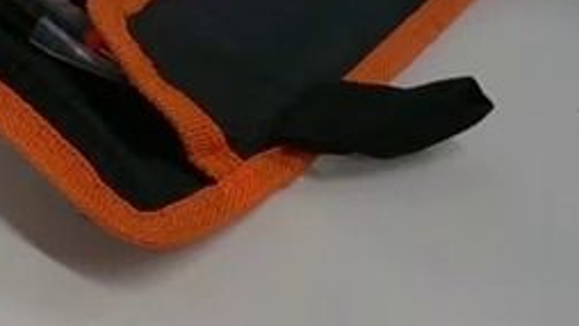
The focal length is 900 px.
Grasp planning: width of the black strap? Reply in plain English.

Somewhere near 1.7 cm.

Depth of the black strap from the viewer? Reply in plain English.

It's 19.5 cm away.

